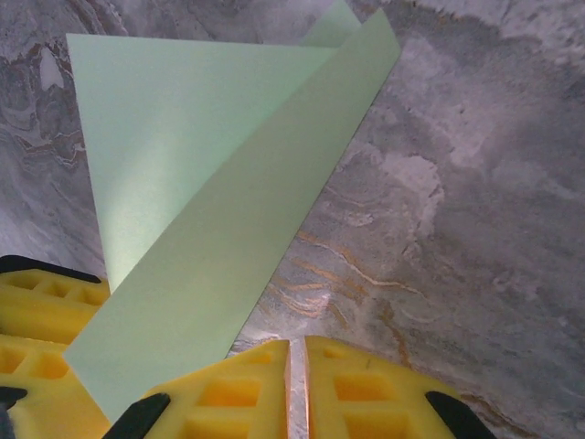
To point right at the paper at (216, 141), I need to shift 0.9 inches left and 1.9 inches up.
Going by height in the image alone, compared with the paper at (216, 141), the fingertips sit lower.
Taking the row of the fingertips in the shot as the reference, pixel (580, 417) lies below it.
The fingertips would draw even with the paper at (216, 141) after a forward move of 1.4 inches.
